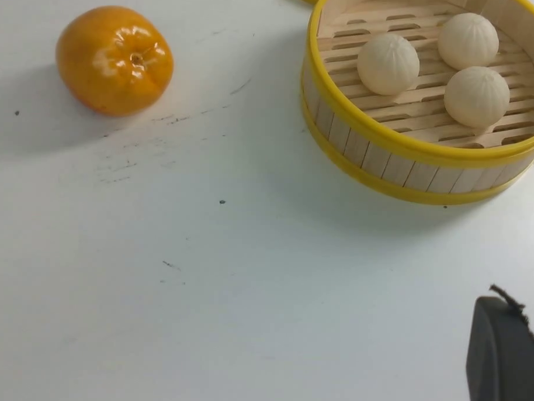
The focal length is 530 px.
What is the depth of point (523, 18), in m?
0.461
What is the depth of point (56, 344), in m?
0.329
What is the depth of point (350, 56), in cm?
44.6
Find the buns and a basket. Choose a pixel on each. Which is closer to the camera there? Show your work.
Buns: pixel (387, 64), depth ≈ 40.5 cm
Basket: pixel (432, 155), depth ≈ 36.3 cm
Comparison: 36.3 < 40.5
Closer to the camera: basket
